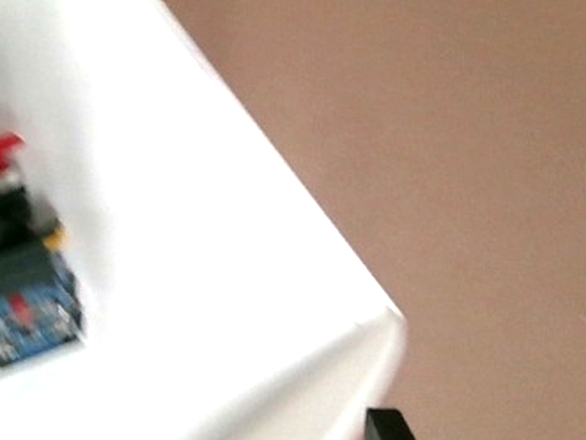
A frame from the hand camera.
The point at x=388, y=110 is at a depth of 43 centimetres.
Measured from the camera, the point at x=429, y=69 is 43 centimetres away.
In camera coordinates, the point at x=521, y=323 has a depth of 47 centimetres.
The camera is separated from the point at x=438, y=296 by 45 centimetres.
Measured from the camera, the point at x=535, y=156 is 45 centimetres away.
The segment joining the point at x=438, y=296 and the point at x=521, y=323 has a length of 6 centimetres.
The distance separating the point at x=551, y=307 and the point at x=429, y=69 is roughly 17 centimetres.
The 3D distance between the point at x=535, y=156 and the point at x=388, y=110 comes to 10 centimetres.
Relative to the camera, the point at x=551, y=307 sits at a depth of 47 centimetres.
